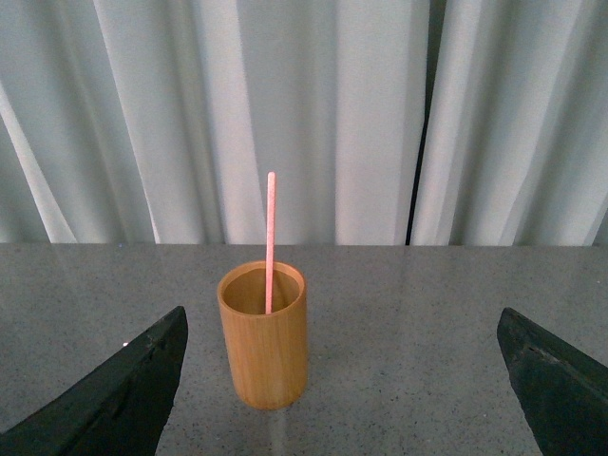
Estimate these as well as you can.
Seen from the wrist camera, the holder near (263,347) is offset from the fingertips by 1.7 inches to the left.
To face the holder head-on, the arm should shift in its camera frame down.
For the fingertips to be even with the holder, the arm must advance 6.3 inches.
